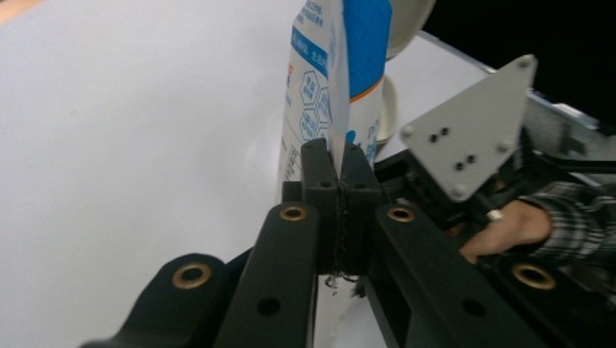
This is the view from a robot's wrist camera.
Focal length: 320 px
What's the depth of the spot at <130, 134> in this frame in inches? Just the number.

11.6

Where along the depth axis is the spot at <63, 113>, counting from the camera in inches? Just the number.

11.4

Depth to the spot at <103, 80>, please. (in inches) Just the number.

12.3

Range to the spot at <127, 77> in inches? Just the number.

12.6

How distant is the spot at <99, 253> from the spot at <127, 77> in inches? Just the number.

7.1

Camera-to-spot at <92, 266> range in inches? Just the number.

9.4

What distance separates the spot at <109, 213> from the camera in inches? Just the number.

10.2

